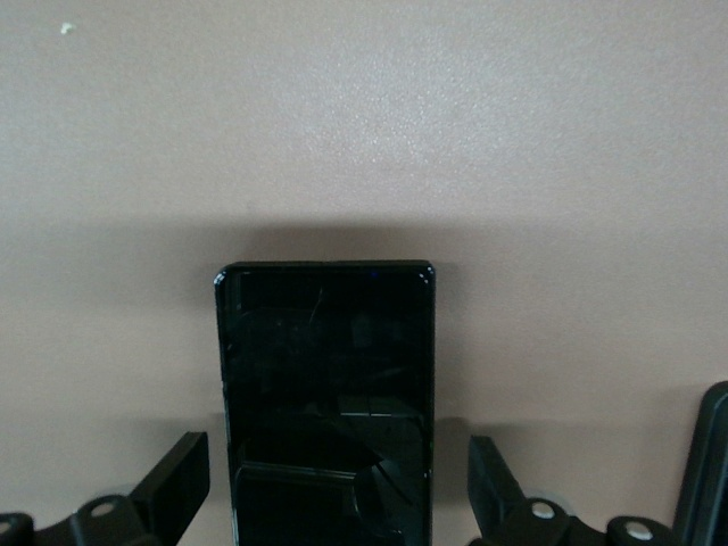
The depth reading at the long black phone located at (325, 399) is 145 mm.
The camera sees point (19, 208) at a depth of 147 mm.
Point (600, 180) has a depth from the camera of 141 mm.
